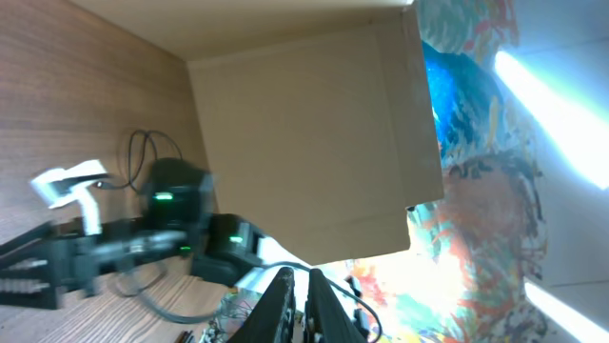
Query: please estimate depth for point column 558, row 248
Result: ~244.6 centimetres
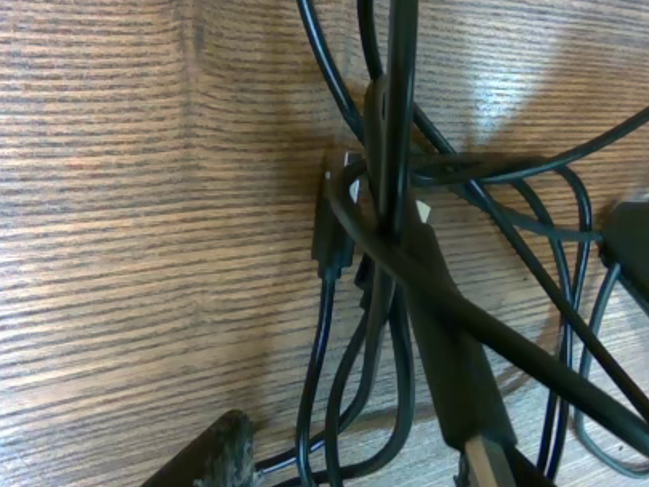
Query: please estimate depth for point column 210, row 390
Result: ~14.1 centimetres
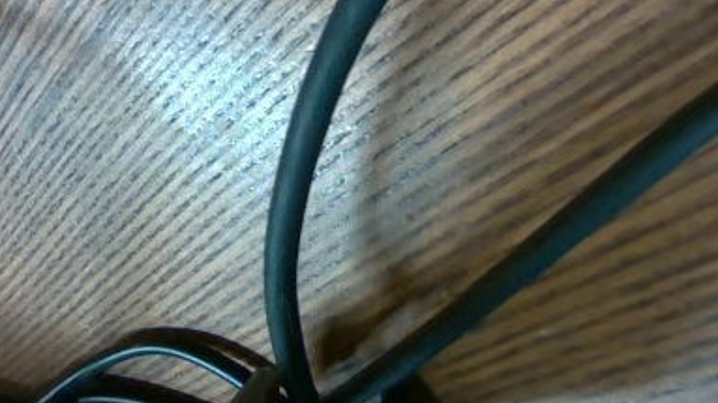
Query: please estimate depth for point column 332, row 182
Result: ~8.5 centimetres
